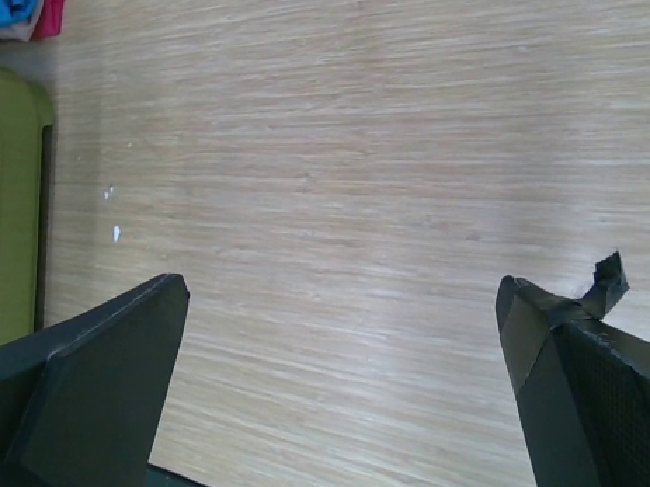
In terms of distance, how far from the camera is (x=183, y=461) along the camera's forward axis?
1.736 feet

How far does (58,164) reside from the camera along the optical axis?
0.609 meters

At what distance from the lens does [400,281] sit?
1.312ft

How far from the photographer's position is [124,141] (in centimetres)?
55.1

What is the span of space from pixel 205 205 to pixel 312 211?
0.115 m

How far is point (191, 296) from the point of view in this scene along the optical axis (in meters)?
0.512

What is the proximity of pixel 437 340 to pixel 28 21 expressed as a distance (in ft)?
1.744

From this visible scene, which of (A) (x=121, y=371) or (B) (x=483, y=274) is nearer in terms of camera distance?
(A) (x=121, y=371)

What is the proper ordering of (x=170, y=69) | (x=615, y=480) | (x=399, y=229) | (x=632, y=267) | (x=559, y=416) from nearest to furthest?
(x=615, y=480) → (x=559, y=416) → (x=632, y=267) → (x=399, y=229) → (x=170, y=69)

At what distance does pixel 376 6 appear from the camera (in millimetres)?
397

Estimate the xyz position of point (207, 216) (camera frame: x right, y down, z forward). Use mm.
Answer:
(-105, -24, 497)

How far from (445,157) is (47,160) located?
1.521 feet

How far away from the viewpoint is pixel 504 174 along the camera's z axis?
0.355m

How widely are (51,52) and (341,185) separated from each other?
1.320ft

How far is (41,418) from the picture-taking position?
0.275 ft

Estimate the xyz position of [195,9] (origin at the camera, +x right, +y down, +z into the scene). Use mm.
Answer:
(-117, -212, 491)

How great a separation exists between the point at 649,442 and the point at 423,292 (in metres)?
0.316

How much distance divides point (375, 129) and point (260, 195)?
0.118 m

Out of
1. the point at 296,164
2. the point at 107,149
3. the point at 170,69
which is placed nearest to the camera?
the point at 296,164

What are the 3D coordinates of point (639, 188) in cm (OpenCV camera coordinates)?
(18.6, -3.2, 31.4)

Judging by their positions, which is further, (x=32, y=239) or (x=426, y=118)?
(x=32, y=239)

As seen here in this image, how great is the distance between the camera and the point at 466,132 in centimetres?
36.7

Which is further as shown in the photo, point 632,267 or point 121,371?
point 632,267
